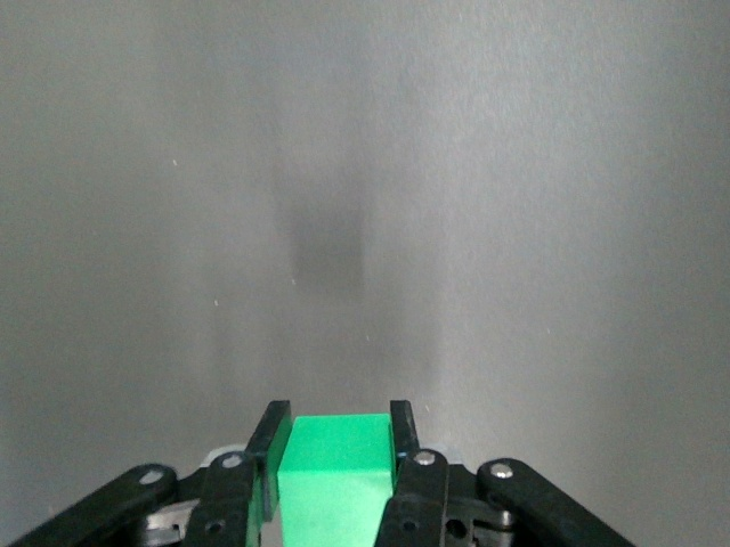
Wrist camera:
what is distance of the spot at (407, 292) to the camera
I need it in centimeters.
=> about 24.2 centimeters
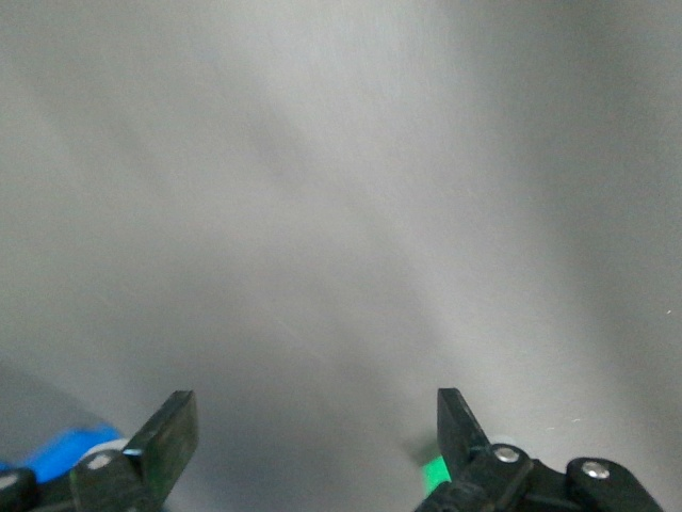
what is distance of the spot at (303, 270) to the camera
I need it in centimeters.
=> about 33.1 centimeters
